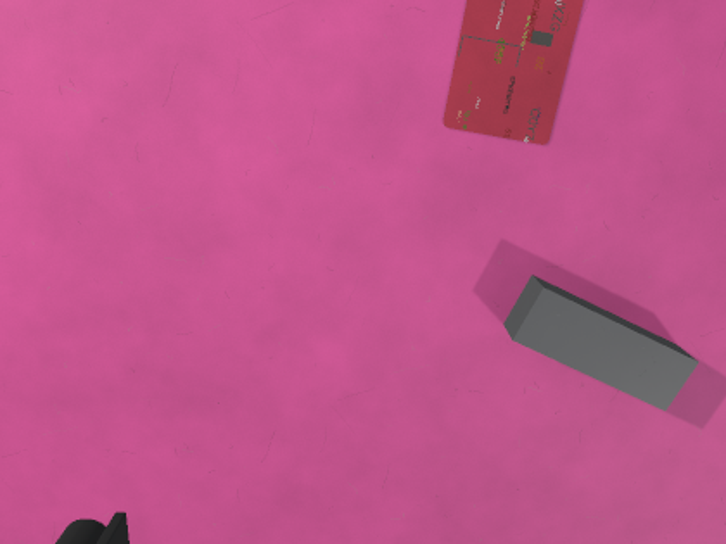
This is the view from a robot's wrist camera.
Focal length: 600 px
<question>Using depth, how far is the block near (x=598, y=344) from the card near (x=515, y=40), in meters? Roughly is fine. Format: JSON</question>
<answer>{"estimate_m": 0.16}</answer>
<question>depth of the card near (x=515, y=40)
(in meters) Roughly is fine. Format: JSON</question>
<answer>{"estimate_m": 0.28}</answer>
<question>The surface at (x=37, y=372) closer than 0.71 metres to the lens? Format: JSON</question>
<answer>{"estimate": true}</answer>
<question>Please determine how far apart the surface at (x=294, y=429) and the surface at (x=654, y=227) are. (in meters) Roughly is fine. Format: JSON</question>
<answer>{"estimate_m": 0.22}</answer>
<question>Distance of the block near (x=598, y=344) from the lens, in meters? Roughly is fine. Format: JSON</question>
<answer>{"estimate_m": 0.30}</answer>
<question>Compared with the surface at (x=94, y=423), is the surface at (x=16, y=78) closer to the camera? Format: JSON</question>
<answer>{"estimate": true}</answer>
